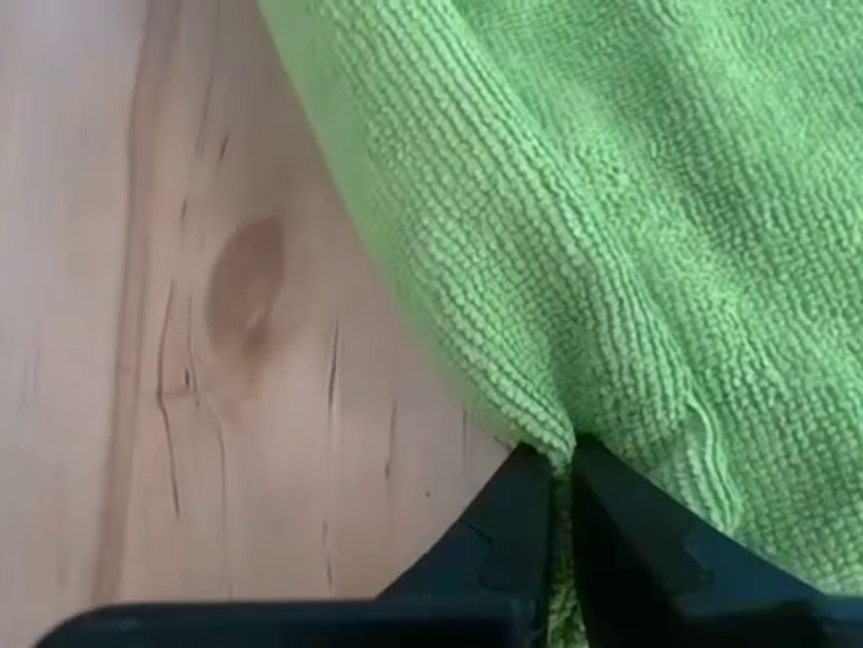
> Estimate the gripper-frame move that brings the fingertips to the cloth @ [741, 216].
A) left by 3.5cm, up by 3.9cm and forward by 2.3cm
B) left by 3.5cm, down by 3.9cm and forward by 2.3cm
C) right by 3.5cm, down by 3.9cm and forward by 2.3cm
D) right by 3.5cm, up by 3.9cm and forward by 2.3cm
D
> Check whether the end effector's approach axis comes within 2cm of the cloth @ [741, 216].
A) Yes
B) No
B
